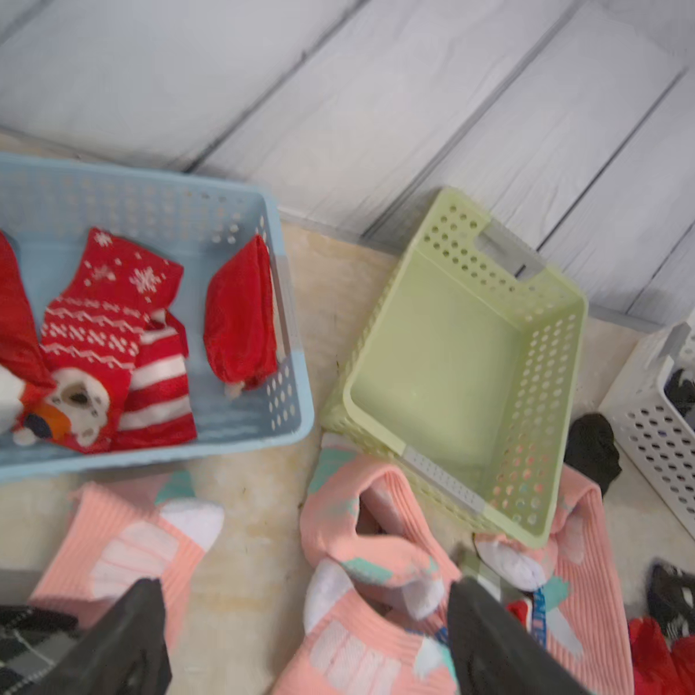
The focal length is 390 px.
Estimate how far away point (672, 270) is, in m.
0.538
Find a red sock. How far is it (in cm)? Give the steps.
Pixel: (125, 283)
Edge pixels: (52, 440), (135, 244)
Size in pixels = √((135 - 52)² + (440 - 244)²) = 213 px
True size ≈ 16.6 cm
Distance = focal length × true size / size in pixels = 390 × 16.6 / 213 = 30.4 cm
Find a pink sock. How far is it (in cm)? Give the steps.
Pixel: (148, 531)
Edge pixels: (70, 525), (191, 574)
Size in pixels = √((191 - 70)² + (574 - 525)²) = 131 px
True size ≈ 8.3 cm
Distance = focal length × true size / size in pixels = 390 × 8.3 / 131 = 24.7 cm
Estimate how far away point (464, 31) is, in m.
0.309
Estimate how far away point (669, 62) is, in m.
0.325
